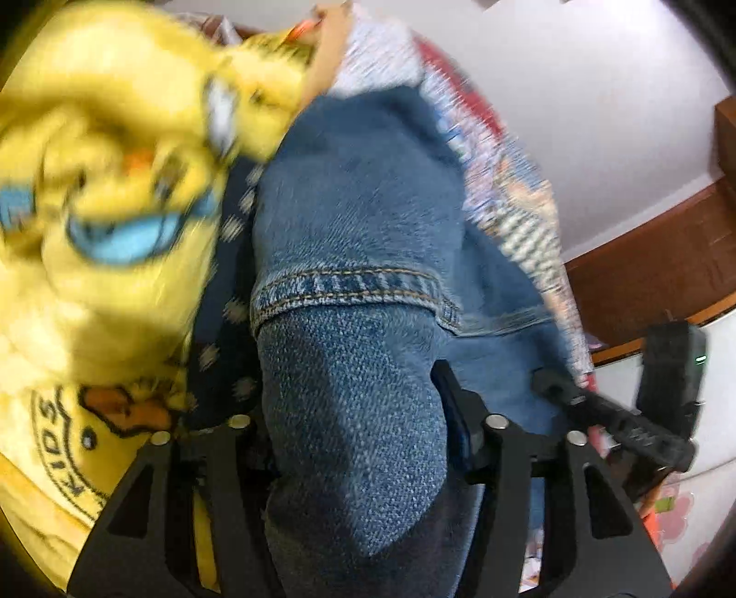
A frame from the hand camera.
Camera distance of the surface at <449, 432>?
7.9 cm
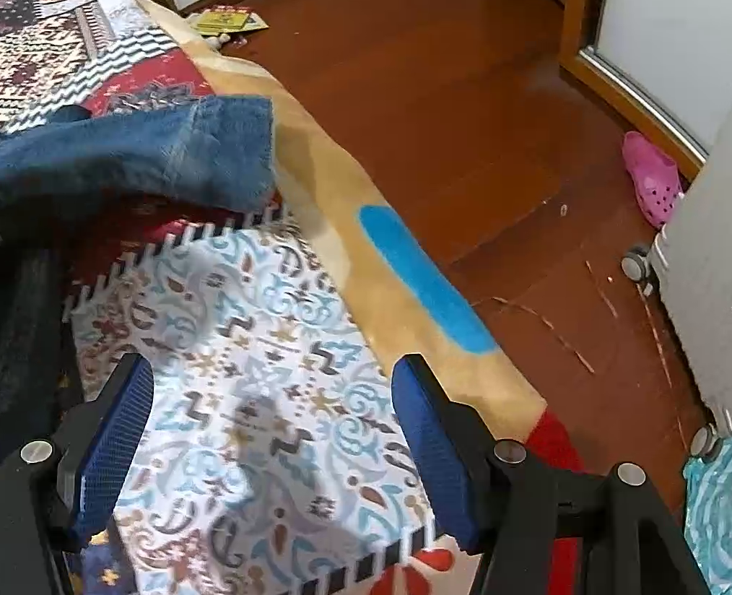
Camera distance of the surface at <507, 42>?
101.5 cm
